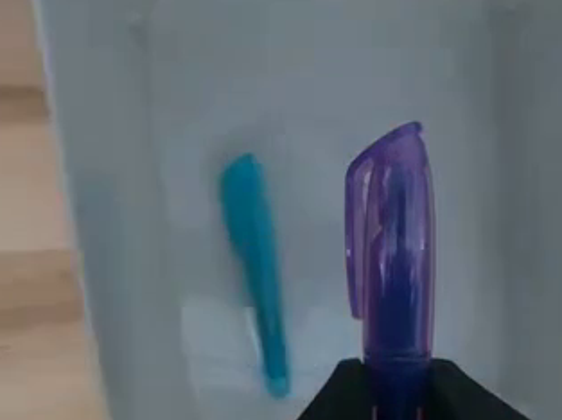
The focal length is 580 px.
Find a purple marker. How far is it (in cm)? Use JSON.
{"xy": [392, 286], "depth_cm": 9.5}
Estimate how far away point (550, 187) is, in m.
0.215
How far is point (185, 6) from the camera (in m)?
0.196
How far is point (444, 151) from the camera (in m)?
0.217
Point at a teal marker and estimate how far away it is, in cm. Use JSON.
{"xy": [255, 268], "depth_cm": 21.3}
